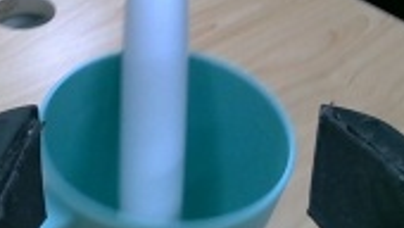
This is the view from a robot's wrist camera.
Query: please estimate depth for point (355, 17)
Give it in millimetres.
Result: 439
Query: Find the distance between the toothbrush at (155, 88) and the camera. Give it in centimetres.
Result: 17.6
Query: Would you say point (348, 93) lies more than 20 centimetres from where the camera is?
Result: yes
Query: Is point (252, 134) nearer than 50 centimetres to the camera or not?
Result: yes
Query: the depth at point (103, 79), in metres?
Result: 0.193
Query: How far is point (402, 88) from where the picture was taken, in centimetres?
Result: 37.8
